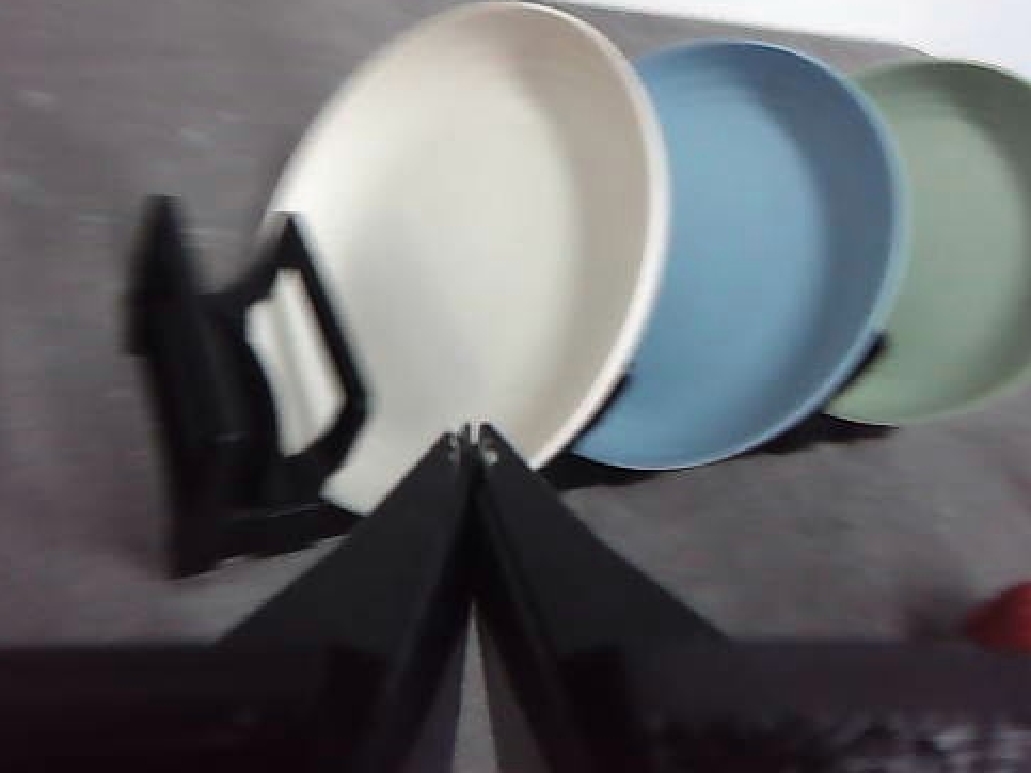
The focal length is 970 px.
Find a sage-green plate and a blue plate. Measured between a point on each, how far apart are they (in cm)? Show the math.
Sage-green plate: at (1006, 195), depth: about 50.5 cm
Blue plate: at (788, 212), depth: about 42.9 cm
Offset across the image: about 13.8 cm
Depth offset = 50.5 - 42.9 = 7.6 cm
Distance = sqrt(offset across the image^2 + depth offset^2) = sqrt(13.8^2 + 7.6^2) = 15.8 cm
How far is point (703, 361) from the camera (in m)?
0.426
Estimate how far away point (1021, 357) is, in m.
0.472
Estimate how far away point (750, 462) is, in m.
0.502
